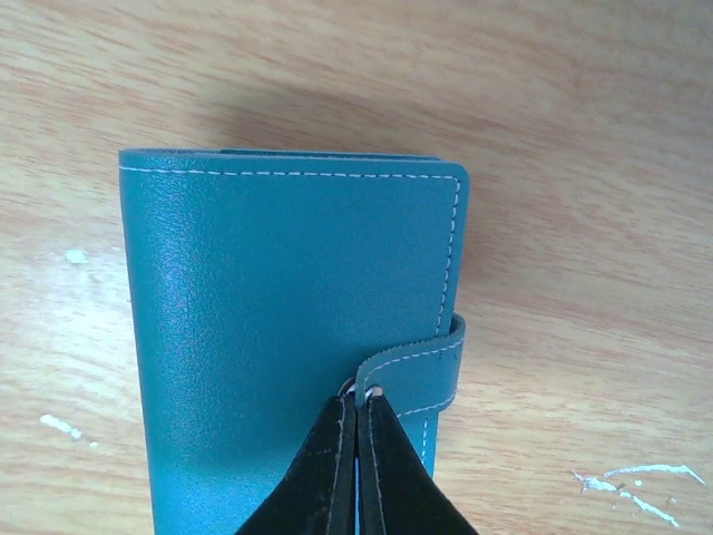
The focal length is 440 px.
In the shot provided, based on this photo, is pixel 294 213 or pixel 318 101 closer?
pixel 294 213

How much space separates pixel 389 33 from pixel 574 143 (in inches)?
2.31

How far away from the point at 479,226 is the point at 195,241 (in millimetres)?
79

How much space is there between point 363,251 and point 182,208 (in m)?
0.037

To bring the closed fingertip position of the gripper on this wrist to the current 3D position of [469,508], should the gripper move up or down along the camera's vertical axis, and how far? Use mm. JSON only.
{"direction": "down", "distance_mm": 52}

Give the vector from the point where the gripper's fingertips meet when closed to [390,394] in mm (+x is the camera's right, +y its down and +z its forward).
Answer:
(8, -4, 5)

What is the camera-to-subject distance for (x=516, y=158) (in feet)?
0.397

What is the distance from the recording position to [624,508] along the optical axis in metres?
0.156

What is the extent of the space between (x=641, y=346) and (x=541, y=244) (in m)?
0.050

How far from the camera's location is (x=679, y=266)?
0.435 ft

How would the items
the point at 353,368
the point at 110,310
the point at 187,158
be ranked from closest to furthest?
1. the point at 187,158
2. the point at 353,368
3. the point at 110,310

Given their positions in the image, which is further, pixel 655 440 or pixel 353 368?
pixel 655 440

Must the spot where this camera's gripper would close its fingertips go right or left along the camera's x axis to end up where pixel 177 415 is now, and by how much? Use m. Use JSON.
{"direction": "left", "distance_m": 0.038}

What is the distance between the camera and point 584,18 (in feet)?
0.369

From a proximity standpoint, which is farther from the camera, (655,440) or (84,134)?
(655,440)

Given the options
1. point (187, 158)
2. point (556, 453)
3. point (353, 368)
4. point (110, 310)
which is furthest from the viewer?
point (556, 453)

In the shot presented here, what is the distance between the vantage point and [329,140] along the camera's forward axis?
0.384 ft

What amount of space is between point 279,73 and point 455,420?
0.117m

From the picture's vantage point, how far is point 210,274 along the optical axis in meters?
0.085

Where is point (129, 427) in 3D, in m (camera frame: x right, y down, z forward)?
(-0.070, 0.051, 0.136)

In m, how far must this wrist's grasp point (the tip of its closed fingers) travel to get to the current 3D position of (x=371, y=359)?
0.013

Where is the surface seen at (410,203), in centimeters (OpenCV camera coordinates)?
(1.2, -1.3, 9.3)

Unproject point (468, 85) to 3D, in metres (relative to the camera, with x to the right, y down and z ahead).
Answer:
(0.030, -0.047, 0.115)

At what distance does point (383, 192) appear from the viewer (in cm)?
9.1

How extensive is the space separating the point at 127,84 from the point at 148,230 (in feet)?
0.171

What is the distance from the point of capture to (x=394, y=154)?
11.0cm

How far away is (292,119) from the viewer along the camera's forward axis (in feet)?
0.377
